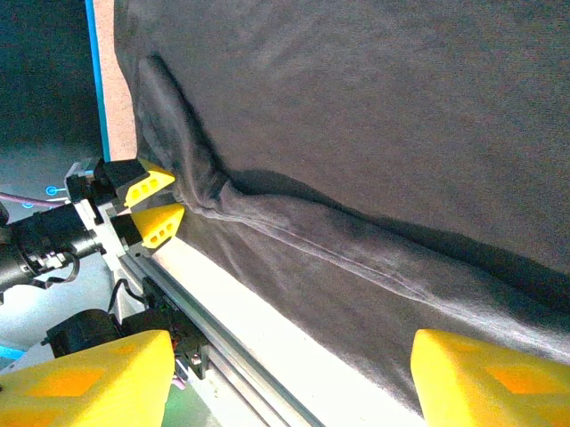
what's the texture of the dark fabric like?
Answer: it looks soft and plain, with a long raised fold running across it.
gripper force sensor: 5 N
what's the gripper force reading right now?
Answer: 5 N
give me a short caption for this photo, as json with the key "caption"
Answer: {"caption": "a robot arm with yellow fingertips at the edge of a dark, folded cloth"}
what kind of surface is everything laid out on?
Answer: a pale, flat tabletop
camera to the point at (356, 107) distance pls
A rough figure will do. Tell me briefly.
Answer: I'd estimate 8 inches.
